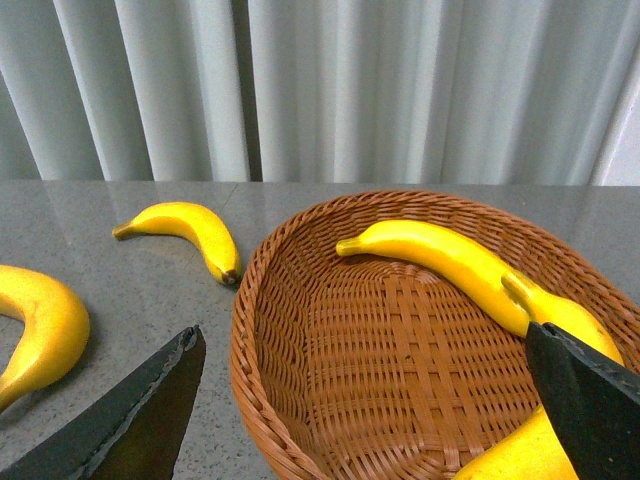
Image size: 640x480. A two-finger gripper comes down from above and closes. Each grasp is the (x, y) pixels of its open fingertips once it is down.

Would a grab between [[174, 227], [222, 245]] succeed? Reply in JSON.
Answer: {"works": false, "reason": "too_narrow"}

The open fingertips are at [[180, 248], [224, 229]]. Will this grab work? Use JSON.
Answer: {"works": true}

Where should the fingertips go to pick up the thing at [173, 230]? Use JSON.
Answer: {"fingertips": [[188, 270], [236, 236]]}

